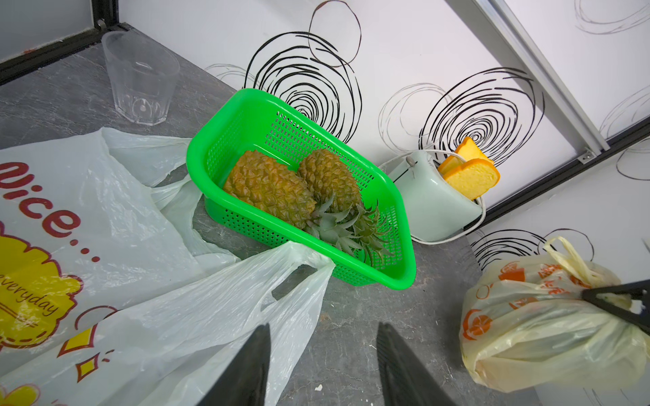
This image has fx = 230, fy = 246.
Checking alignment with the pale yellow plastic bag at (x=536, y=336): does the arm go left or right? Right
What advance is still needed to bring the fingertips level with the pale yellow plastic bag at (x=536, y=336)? About 6.3 inches
